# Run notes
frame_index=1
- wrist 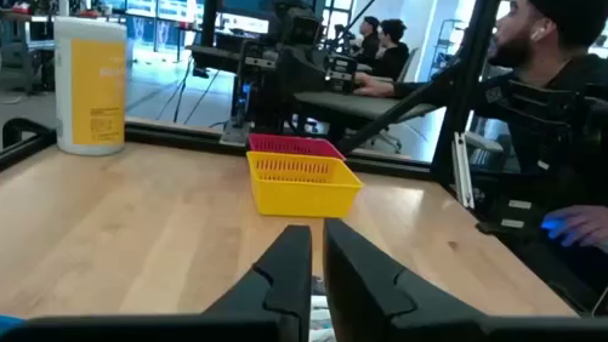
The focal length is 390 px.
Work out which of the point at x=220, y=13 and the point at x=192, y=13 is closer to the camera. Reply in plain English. The point at x=220, y=13.
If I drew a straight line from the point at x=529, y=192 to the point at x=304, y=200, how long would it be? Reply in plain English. It comes to 51.4cm.
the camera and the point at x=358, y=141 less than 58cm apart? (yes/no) no
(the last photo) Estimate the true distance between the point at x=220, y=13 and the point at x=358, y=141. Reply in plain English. Just about 69.3cm.
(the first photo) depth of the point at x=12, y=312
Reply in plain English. 30.3cm, roughly.
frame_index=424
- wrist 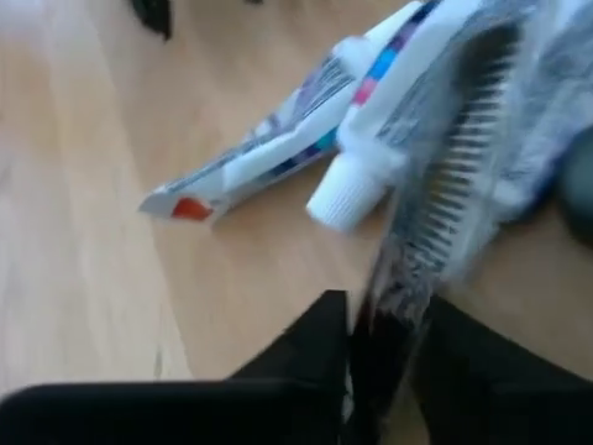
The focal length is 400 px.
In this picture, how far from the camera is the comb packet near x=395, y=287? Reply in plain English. Looks like 8.5cm.
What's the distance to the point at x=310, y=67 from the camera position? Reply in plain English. Around 13.0cm.
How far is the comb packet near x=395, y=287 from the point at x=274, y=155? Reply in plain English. I'd say 5.1cm.
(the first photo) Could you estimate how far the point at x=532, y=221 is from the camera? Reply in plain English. Around 82.1cm.
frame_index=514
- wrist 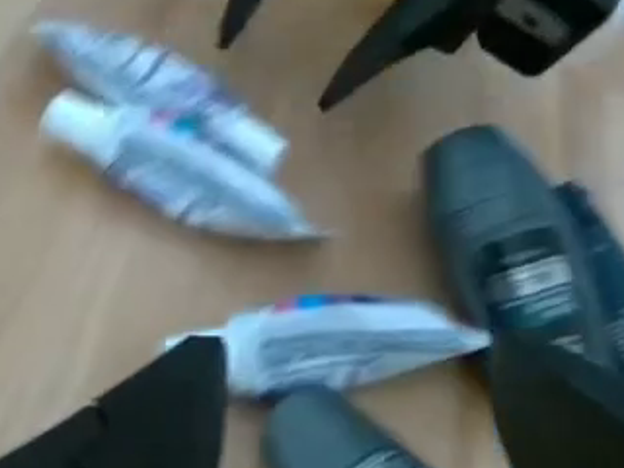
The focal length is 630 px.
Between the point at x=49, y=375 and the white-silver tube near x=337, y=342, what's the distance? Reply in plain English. They're about 8.0cm apart.
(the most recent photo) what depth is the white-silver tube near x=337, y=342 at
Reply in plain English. The depth is 17.9cm.
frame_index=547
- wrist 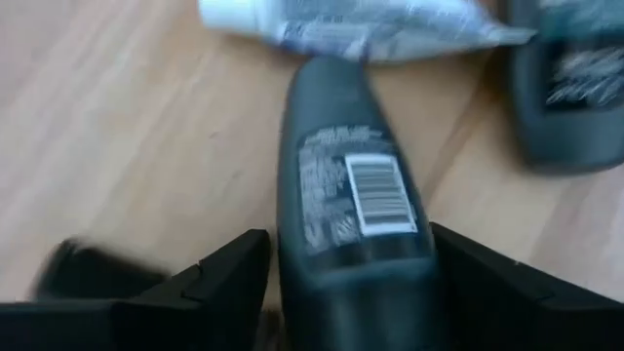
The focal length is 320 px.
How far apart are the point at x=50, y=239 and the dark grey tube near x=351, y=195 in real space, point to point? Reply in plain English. About 10.1cm, straight-line.
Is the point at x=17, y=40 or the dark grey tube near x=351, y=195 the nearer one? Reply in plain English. Closer: the dark grey tube near x=351, y=195
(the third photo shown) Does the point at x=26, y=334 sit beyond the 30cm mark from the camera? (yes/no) no
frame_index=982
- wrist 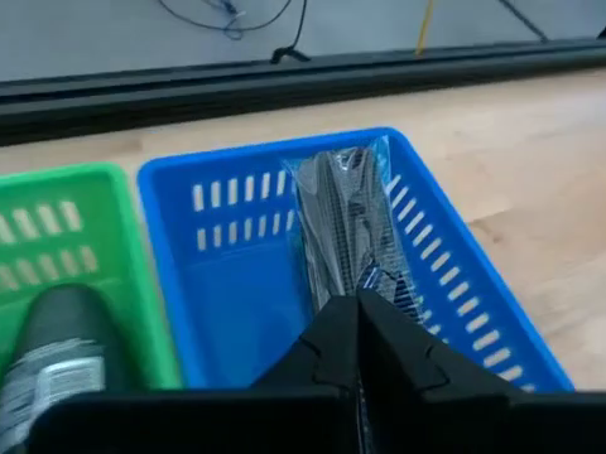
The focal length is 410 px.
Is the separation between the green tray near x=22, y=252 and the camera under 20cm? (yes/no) yes
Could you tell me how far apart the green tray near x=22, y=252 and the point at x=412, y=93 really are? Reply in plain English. Somewhere around 26.4cm.
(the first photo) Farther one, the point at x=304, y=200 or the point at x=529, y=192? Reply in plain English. The point at x=529, y=192, I'd say.
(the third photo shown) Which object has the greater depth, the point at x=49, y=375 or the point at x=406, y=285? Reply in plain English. The more distant is the point at x=406, y=285.
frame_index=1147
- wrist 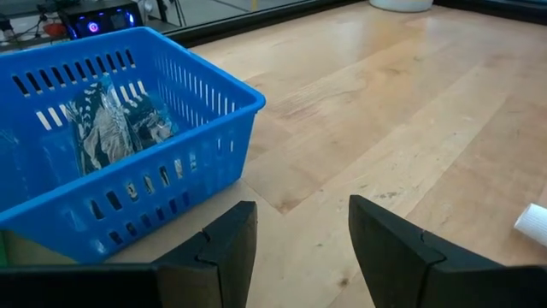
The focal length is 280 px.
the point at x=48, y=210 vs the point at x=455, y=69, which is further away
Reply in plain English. The point at x=455, y=69, it's more distant.
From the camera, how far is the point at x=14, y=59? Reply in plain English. Approximately 17.5cm.
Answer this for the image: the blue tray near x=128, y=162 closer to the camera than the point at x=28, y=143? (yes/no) yes
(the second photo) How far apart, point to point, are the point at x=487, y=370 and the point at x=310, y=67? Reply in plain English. I'd say 10.5cm.
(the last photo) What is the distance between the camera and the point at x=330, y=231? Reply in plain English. Roughly 14.2cm from the viewpoint.
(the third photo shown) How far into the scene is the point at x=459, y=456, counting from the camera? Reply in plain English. It's roughly 19.7cm from the lens.
